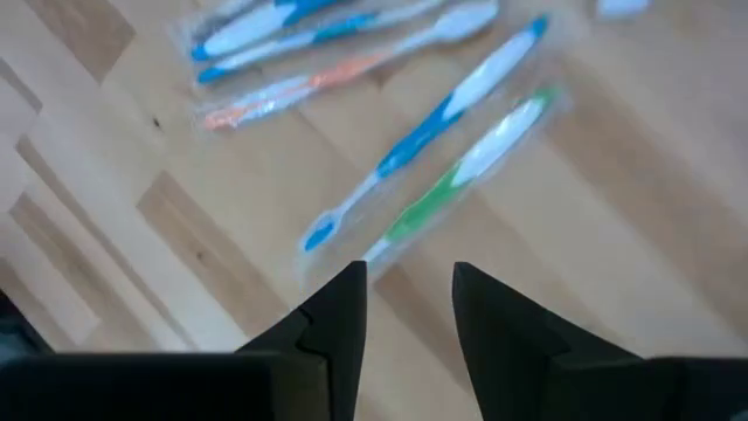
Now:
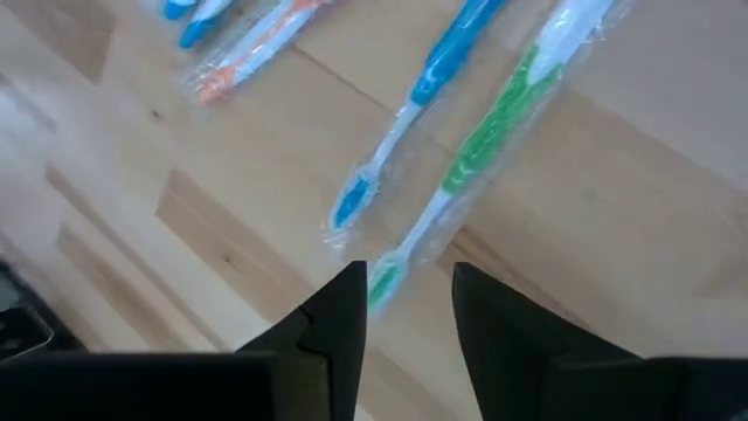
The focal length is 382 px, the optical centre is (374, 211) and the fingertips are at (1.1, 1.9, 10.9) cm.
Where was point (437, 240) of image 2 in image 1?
[376, 271]
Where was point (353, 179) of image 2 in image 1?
[324, 218]
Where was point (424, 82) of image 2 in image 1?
[386, 164]
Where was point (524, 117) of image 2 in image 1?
[446, 204]
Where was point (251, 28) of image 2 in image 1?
[265, 86]
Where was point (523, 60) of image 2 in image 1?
[451, 169]
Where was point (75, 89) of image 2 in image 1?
[74, 80]
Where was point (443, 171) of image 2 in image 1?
[387, 226]
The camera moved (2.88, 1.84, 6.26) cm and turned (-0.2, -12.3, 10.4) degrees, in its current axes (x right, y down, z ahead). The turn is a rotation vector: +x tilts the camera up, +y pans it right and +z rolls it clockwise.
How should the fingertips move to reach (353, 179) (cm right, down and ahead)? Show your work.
Match in image 1: (324, 218)
Lens distortion: small
Without the rotation = (324, 218) rotated by (0.2, 12.3, -10.4) degrees = (408, 218)
Shift in x = 408 − 353 = 55 px
Pixels from centre = 408 − 374 = 34 px
Depth = (focal length × move right − pixels from centre × move ahead) ÷ shift = (382 × 2.88 − 34 × 6.26) ÷ 55 = (1100.16 − 212.84) ÷ 55 = 887.32 ÷ 55 = 16.1 cm
Right of the camera = (x − centre x) × depth ÷ focal length = (353 − 374) × 16.1 ÷ 382 = -0.9 cm
Down from the camera = (y − centre y) × depth ÷ focal length = (179 − 211) × 16.1 ÷ 382 = -1.3 cm
From the fingertips = (right, down, depth) − fingertips = (-0.9, -1.3, 16.1) − (1.1, 1.9, 10.9) = (-2.0, -3.2, 5.2) cm
Would the fingertips close on that exact spot? no
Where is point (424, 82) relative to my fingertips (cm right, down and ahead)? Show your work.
Match in image 1: (386, 164)
Lens distortion: small
Without the rotation = (386, 164) rotated by (0.2, 12.3, -10.4) degrees = (460, 152)
Shift in y = 152 − 82 = 70 px
Pixels from centre = 152 − 211 = -59 px
Depth = (focal length × move down − pixels from centre × move ahead) ÷ shift = (382 × 1.84 − (-59) × 6.26) ÷ 70 = (702.88 − (-369.34)) ÷ 70 = 1072.22 ÷ 70 = 15.3 cm
Right of the camera = (x − centre x) × depth ÷ focal length = (424 − 374) × 15.3 ÷ 382 = 2.0 cm
Down from the camera = (y − centre y) × depth ÷ focal length = (82 − 211) × 15.3 ÷ 382 = -5.2 cm
From the fingertips = (right, down, depth) − fingertips = (2.0, -5.2, 15.3) − (1.1, 1.9, 10.9) = (0.9, -7.1, 4.4) cm
Would the fingertips close on that exact spot? no
